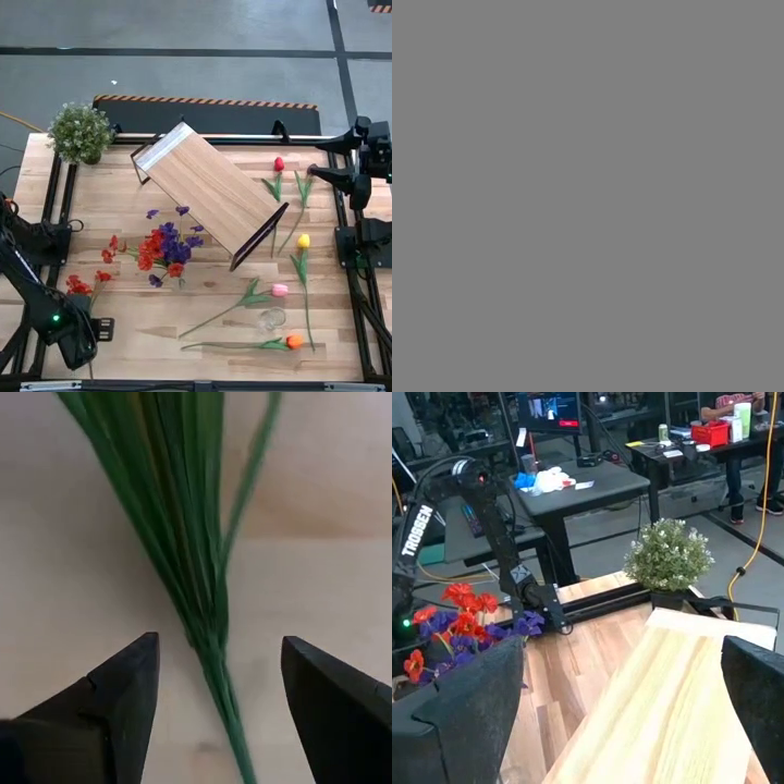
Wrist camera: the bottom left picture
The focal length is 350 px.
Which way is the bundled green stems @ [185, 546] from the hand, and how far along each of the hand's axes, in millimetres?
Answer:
left 12 millimeters, then up 33 millimeters, then forward 3 millimeters
